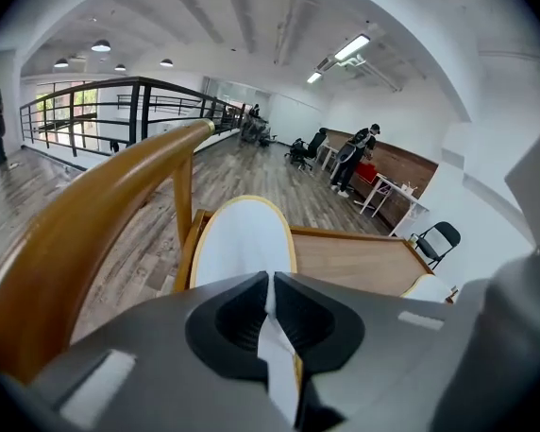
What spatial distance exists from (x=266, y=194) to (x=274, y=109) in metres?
5.227

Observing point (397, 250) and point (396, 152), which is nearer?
point (397, 250)

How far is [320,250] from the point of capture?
24.3 centimetres

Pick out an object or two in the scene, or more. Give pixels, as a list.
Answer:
- wooden rail [88,222]

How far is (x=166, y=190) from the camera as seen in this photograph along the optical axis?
1.222 meters

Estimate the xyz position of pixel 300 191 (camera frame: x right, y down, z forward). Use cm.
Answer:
(49.9, -39.7, 225.8)

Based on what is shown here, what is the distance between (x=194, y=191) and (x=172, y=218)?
0.459 meters

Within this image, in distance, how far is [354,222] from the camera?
1989mm

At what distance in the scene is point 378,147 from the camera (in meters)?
2.697

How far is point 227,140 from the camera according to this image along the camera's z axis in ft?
11.773

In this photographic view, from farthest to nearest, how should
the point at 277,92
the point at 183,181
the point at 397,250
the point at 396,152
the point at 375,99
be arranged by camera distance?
the point at 277,92 > the point at 375,99 > the point at 396,152 > the point at 397,250 > the point at 183,181

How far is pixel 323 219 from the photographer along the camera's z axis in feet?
5.727

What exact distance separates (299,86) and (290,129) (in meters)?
1.857

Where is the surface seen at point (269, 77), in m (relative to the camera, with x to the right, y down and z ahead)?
(-0.010, -5.585, 4.248)

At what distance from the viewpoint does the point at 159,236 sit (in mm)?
846

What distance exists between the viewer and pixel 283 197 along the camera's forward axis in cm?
189.2

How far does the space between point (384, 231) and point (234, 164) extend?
2902mm

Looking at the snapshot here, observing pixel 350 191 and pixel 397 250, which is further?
pixel 350 191
